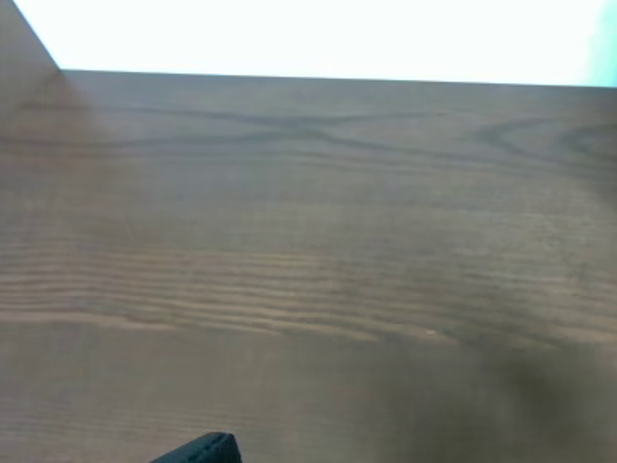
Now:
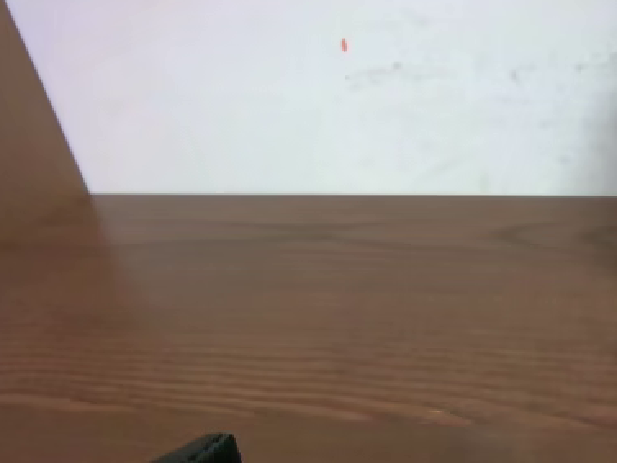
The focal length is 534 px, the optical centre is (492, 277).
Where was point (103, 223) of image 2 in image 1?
[87, 111]
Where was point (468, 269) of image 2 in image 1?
[455, 178]
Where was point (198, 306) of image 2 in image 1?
[208, 220]
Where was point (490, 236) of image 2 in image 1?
[475, 137]
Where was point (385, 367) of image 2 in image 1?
[385, 288]
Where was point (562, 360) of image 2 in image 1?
[535, 282]
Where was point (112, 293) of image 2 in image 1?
[122, 203]
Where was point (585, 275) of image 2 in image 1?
[562, 189]
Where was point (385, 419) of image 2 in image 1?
[389, 339]
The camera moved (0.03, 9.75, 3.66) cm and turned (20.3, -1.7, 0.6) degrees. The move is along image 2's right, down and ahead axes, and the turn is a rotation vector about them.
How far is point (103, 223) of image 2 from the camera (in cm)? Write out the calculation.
In image 1: (87, 111)
Lens distortion: too large to triangulate
Estimated depth ≈ 58.5 cm
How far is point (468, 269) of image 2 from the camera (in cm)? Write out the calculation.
In image 1: (455, 178)
Lens distortion: small
Without the rotation = (455, 178) rotated by (-20.3, 1.7, -0.6) degrees = (471, 370)
Disparity in y = 370 − 269 = 101 px
Pixels from centre = 370 − 277 = 93 px
Depth = (focal length × move down − pixels from centre × move ahead) ÷ disparity = (534 × 9.75 − 93 × 3.66) ÷ 101 = (5206.5 − 340.38) ÷ 101 = 4866.12 ÷ 101 = 48.2 cm
